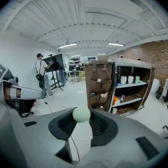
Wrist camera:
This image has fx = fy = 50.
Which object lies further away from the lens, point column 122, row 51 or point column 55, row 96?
Point column 122, row 51 is further away.
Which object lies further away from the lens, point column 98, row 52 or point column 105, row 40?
Point column 98, row 52 is further away.
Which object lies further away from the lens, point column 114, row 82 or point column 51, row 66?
Point column 51, row 66 is further away.
